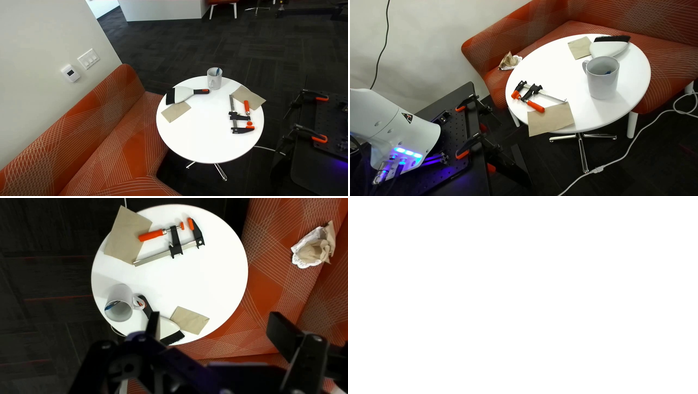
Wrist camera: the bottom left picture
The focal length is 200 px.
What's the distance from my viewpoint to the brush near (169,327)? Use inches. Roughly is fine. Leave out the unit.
33

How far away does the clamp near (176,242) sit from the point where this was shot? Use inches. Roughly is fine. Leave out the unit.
26

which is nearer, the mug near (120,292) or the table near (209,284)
mug

